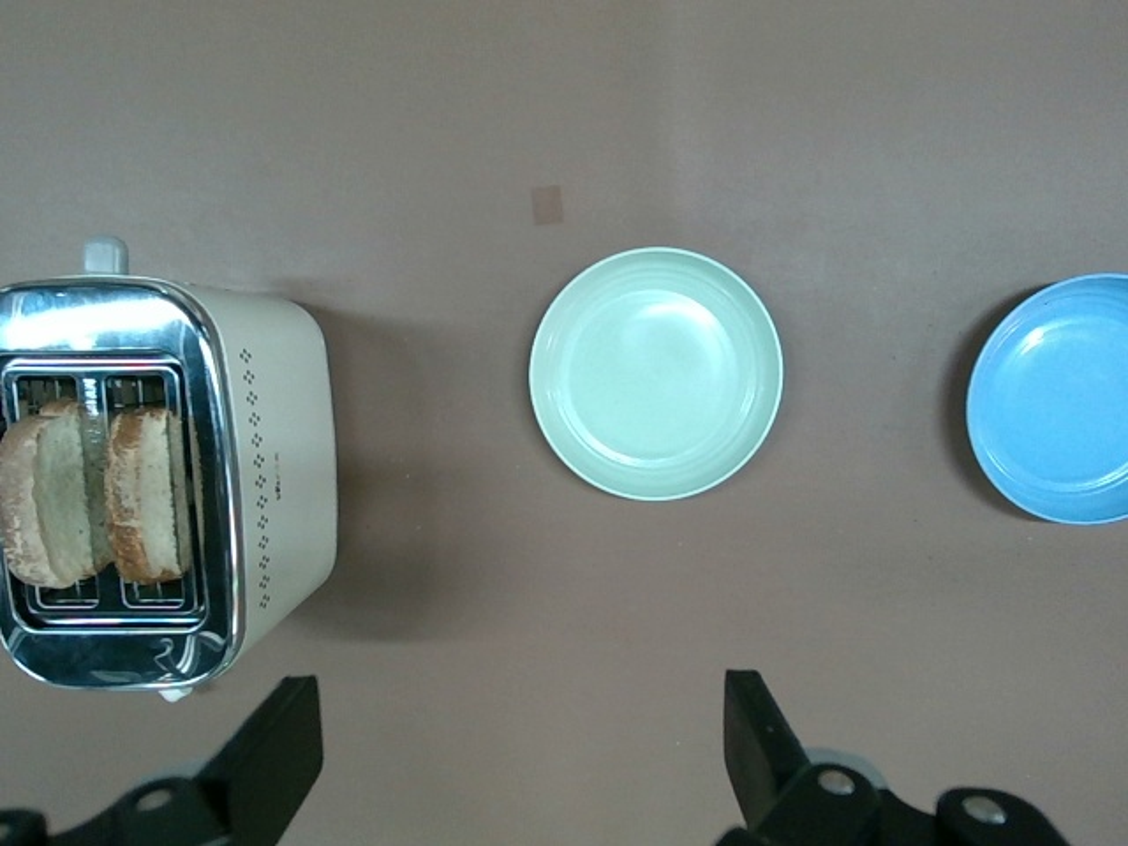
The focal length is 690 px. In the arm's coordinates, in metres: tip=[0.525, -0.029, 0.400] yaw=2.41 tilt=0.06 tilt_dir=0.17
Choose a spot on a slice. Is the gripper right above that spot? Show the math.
Slice: at (147, 497)
Going straight down, the gripper lands at: (575, 441)
Error right in the picture ≈ -0.224 m
Error up in the picture ≈ 0.004 m
Picture right, in the arm's axes = (cos(yaw), sin(yaw)) = (cos(2.41), sin(2.41)) = (-0.744, 0.668)
Picture up, in the arm's axes = (-sin(yaw), cos(yaw)) = (-0.668, -0.744)
Move = error right × picture right + error up × picture up = -0.224 × (-0.744, 0.668) + 0.004 × (-0.668, -0.744) = (0.164, -0.153) m
Goal = tip + move = (0.525, -0.029) + (0.164, -0.153) = (0.689, -0.182) m
Length of the move = √(0.164² + (-0.153)²) = 0.224 m
Lined up (within 0.02 m)? 0.224 ≥ 0.02, so no
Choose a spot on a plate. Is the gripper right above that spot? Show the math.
Plate: at (656, 365)
Going straight down, the gripper lands at: (575, 441)
Error right in the picture ≈ 0.067 m
Error up in the picture ≈ 0.059 m
Picture right, in the arm's axes = (cos(yaw), sin(yaw)) = (cos(2.41), sin(2.41)) = (-0.744, 0.668)
Picture up, in the arm's axes = (-sin(yaw), cos(yaw)) = (-0.668, -0.744)
Move = error right × picture right + error up × picture up = 0.067 × (-0.744, 0.668) + 0.059 × (-0.668, -0.744) = (-0.089, 0.001) m
Goal = tip + move = (0.525, -0.029) + (-0.089, 0.001) = (0.436, -0.028) m
Length of the move = √((-0.089)² + 0.001²) = 0.089 m
Lined up (within 0.02 m)? 0.089 ≥ 0.02, so no
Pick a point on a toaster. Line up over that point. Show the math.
Toaster: at (108, 339)
Going straight down, the gripper lands at: (575, 441)
Error right in the picture ≈ -0.259 m
Error up in the picture ≈ 0.089 m
Picture right, in the arm's axes = (cos(yaw), sin(yaw)) = (cos(2.41), sin(2.41)) = (-0.744, 0.668)
Picture up, in the arm's axes = (-sin(yaw), cos(yaw)) = (-0.668, -0.744)
Move = error right × picture right + error up × picture up = -0.259 × (-0.744, 0.668) + 0.089 × (-0.668, -0.744) = (0.133, -0.239) m
Goal = tip + move = (0.525, -0.029) + (0.133, -0.239) = (0.658, -0.268) m
Length of the move = √(0.133² + (-0.239)²) = 0.274 m
Lined up already (within 0.02 m)? 0.274 ≥ 0.02, so no
